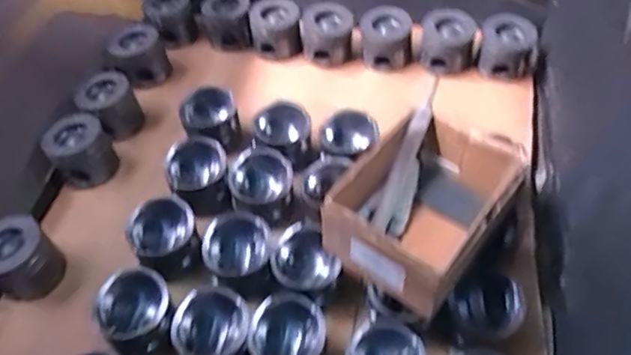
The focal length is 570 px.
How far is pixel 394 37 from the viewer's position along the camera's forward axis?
0.975 meters

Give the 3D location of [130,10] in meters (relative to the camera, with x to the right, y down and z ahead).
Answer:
(-0.480, -0.435, 1.493)

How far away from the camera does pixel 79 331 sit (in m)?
0.801

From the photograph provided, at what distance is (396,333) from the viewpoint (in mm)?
624

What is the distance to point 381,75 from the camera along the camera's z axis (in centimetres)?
97.4

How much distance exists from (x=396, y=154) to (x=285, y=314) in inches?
8.98

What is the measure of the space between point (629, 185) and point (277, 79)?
22.02 inches

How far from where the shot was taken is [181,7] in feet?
3.342

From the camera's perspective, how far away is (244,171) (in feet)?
2.596

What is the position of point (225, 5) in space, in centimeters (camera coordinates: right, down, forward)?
(-15.5, -29.7, 99.3)

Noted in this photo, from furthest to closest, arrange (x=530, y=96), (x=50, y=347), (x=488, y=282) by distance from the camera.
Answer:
1. (x=530, y=96)
2. (x=50, y=347)
3. (x=488, y=282)

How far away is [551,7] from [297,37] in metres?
0.424

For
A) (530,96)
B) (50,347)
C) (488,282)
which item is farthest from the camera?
(530,96)

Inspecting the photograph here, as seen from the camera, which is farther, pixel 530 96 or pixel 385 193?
pixel 530 96

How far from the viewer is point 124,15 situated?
145.2cm

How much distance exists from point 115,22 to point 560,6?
1.024m

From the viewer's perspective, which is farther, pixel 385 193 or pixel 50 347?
pixel 50 347

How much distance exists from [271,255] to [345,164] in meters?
0.161

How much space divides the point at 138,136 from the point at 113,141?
3.8 cm

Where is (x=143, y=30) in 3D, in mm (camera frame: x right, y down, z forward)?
(-288, -246, 961)

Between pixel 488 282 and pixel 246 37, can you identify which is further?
pixel 246 37

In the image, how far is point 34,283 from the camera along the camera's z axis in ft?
2.371

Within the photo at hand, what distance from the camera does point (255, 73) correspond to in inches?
39.15
